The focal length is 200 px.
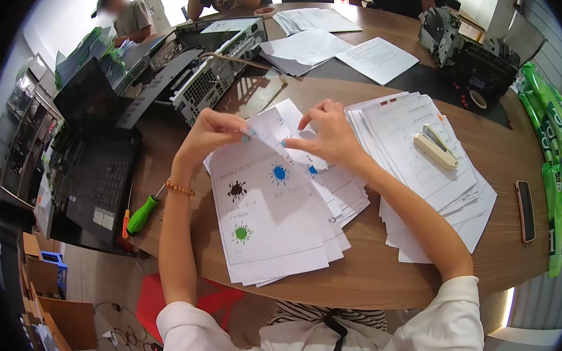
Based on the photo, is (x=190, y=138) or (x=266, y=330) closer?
(x=190, y=138)

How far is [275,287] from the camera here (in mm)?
259

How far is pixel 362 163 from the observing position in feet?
0.793

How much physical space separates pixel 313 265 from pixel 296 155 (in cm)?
16.8

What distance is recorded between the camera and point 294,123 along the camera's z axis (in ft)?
1.108

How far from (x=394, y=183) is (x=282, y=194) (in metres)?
0.147

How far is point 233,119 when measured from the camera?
0.835 feet

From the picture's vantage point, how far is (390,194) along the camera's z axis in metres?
0.226

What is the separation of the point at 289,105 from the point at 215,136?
0.496ft

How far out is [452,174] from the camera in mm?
250

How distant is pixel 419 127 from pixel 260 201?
12.14 inches

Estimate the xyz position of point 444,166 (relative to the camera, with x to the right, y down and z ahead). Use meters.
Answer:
(0.274, -0.016, 0.256)

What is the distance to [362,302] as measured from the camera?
0.744 ft

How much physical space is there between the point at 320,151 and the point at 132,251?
1.437 m

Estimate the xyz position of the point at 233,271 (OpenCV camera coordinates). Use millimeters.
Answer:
(-72, 142, 270)

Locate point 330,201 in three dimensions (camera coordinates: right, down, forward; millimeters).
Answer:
(70, 37, 278)

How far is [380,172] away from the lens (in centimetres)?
23.5

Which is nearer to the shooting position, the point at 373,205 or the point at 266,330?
the point at 373,205

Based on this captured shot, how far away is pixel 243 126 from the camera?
0.253 m

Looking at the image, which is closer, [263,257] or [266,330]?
[263,257]

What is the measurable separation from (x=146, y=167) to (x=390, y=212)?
0.488m
